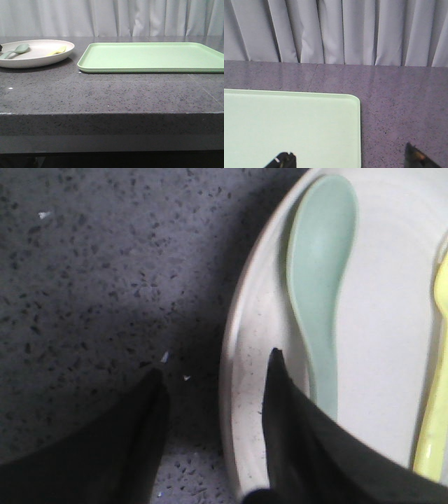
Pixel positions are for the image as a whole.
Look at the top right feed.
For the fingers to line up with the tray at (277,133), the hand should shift 5.3 in left.
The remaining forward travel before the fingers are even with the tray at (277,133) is 11.5 in.
